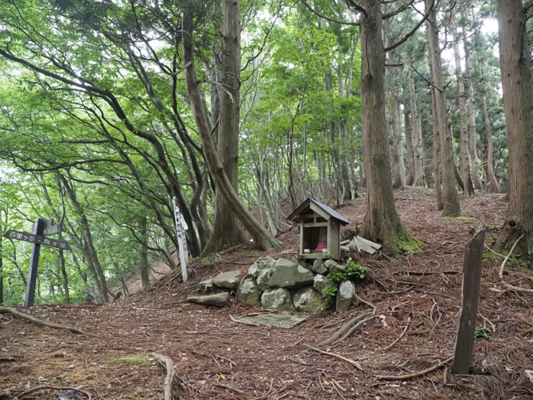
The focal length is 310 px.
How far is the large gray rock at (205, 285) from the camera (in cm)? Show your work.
Edges: (199, 288), (214, 284)
Actual size ≈ 31.5 cm
Size in pixels = √((214 − 199)² + (288 − 284)²) = 16 px
Distance = focal length × actual size / size in pixels = 310 × 31.5 / 16 = 610.3 cm
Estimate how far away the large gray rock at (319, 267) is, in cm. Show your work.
Edges: (319, 258), (319, 274)
Actual size ≈ 26.9 cm
Size in pixels = 274 − 258 = 16 px
Distance = focal length × actual size / size in pixels = 310 × 26.9 / 16 = 521.2 cm
